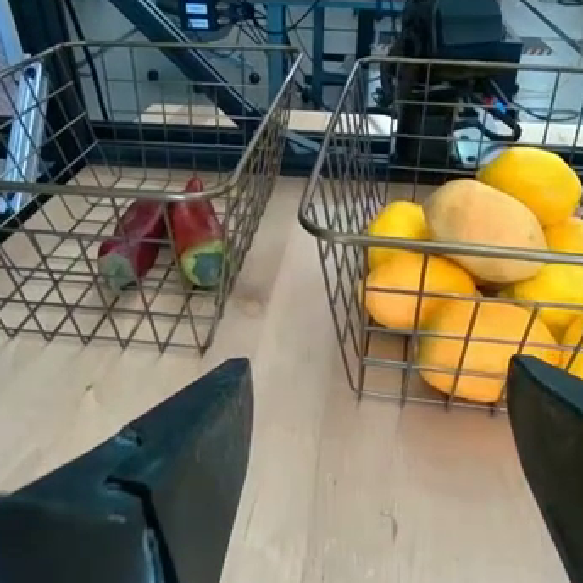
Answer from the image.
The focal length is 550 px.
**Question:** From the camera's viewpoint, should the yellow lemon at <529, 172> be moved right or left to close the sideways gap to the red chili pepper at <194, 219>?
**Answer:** left

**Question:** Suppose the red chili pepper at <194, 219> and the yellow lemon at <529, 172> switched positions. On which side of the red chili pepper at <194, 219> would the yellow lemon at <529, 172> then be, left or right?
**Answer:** left

